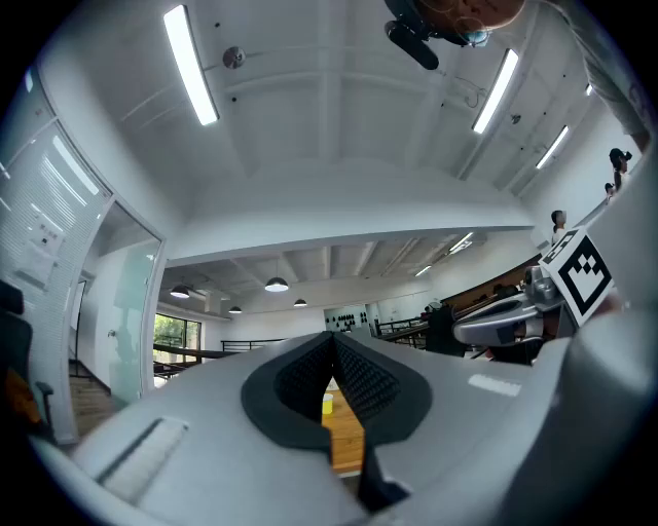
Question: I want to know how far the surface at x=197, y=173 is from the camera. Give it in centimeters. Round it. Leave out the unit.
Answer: 194

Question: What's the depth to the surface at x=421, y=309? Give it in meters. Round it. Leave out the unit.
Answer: 6.72

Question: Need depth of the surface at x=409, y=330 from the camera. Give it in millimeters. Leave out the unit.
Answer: 1396

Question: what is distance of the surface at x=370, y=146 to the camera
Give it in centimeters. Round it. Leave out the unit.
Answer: 226

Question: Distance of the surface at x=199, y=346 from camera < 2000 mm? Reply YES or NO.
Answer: NO

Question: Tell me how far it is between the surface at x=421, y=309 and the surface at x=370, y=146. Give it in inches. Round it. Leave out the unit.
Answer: 289

